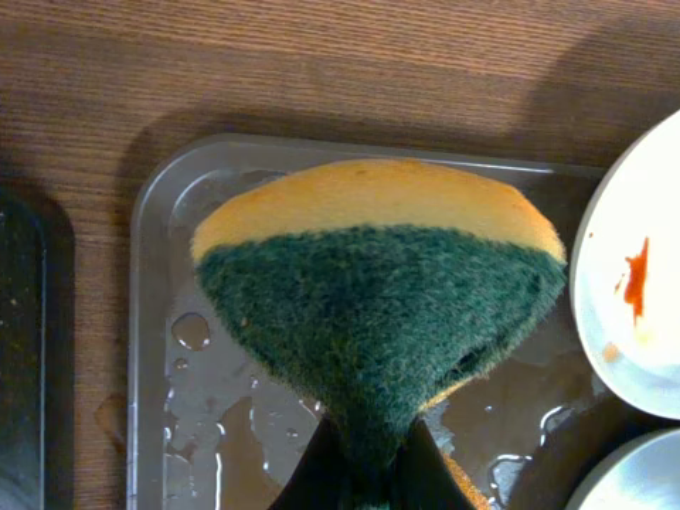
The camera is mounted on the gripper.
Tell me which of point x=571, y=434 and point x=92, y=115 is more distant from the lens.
Point x=571, y=434.
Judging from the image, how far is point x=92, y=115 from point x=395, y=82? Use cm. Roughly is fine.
15cm.
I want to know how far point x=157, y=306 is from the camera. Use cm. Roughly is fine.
24cm.
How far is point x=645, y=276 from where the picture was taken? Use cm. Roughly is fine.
25cm.
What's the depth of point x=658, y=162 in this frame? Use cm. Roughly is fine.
23cm.
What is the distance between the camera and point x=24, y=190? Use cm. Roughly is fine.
23cm.
